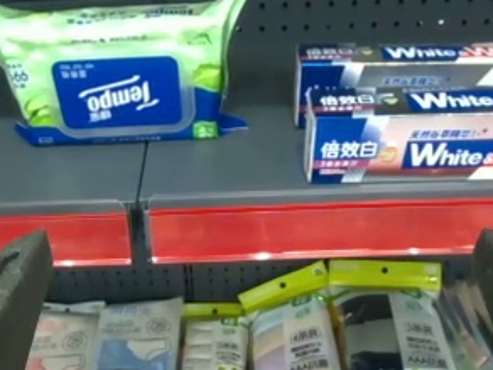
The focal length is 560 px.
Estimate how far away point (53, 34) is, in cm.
39.3
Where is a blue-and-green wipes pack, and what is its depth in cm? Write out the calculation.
Pixel: (107, 58)
Endpoints: (6, 71), (227, 64)
Size in the image = √((227 − 6)² + (71 − 64)²) = 221 px
Real size ≈ 16.4 cm
Distance = focal length × real size ÷ size in the image = 560 × 16.4 ÷ 221 = 41.6 cm
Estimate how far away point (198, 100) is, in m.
0.429
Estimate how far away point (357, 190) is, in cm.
38.8
